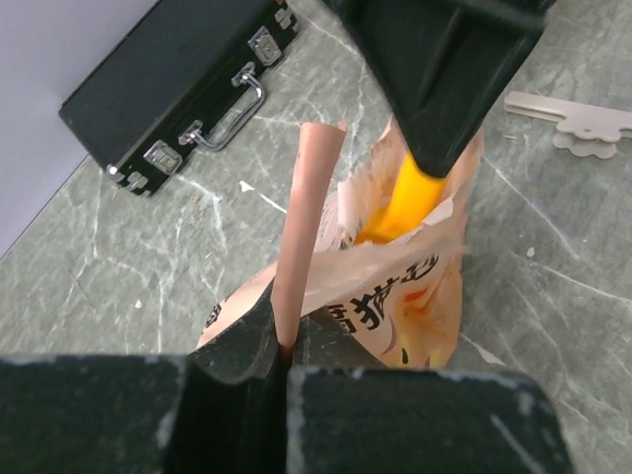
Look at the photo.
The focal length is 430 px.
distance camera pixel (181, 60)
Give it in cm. Estimated at 51.7cm.
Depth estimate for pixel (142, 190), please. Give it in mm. It's 522mm away.
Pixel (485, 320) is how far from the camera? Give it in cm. I'd estimate 32.9cm.
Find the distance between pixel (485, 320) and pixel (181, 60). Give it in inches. That's roughly 17.6in.
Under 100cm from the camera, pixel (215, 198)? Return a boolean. True
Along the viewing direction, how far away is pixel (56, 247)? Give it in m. I'd estimate 0.578m.
